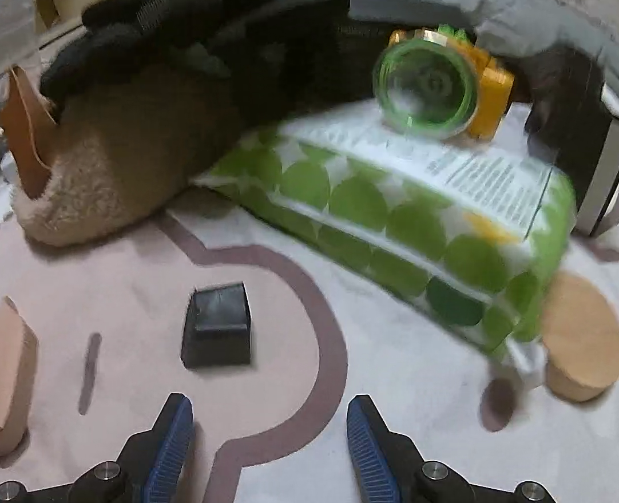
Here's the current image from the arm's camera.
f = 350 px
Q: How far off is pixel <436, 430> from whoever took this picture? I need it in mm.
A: Around 119mm.
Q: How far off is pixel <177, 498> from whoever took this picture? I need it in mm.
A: Around 99mm.
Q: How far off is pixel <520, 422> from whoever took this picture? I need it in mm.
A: Around 119mm.
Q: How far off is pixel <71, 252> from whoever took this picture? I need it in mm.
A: Around 182mm.
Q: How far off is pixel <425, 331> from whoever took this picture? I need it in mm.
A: Around 149mm.
